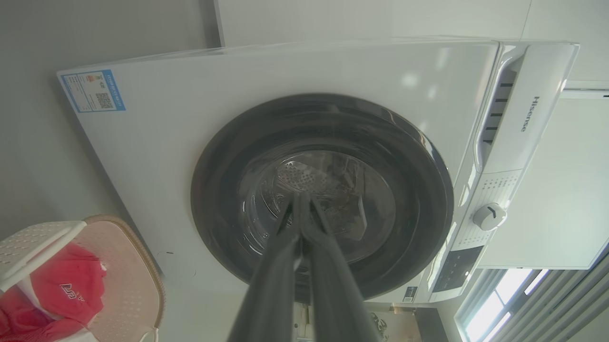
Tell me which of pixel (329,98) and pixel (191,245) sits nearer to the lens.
pixel (329,98)
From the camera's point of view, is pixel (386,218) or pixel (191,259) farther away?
pixel (191,259)
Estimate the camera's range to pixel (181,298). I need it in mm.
769
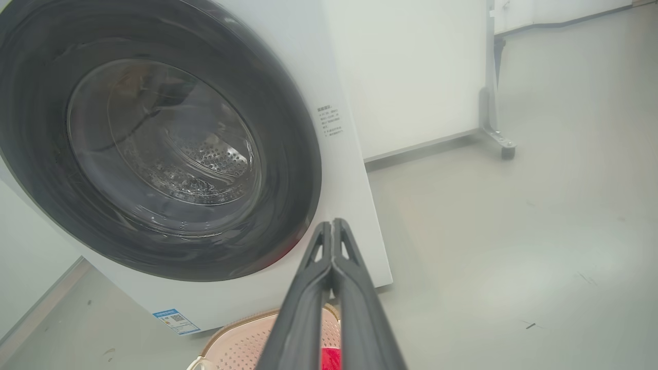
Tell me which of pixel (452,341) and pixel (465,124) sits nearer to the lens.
pixel (452,341)
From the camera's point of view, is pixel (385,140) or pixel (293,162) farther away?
pixel (385,140)
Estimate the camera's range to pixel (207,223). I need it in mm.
497
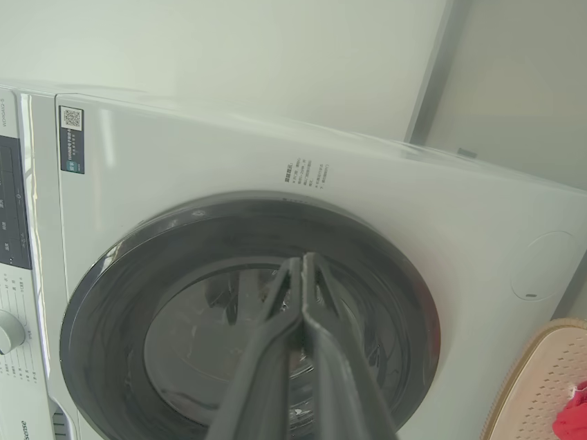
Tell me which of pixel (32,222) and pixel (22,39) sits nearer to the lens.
pixel (32,222)
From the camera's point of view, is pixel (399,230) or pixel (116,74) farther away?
pixel (116,74)
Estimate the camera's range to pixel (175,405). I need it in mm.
466
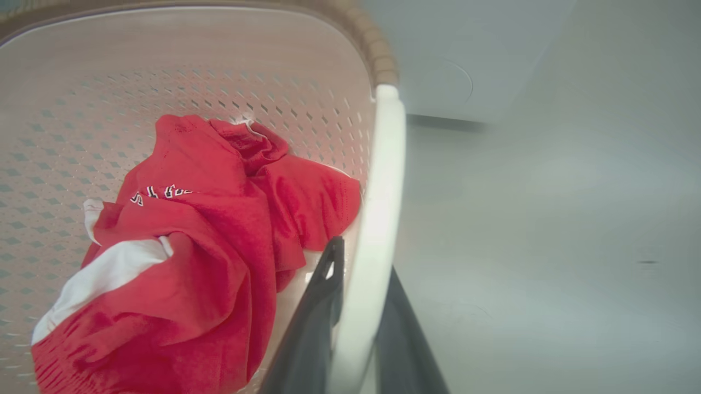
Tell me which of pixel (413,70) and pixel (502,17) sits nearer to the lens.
pixel (502,17)
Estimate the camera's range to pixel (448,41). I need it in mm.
179
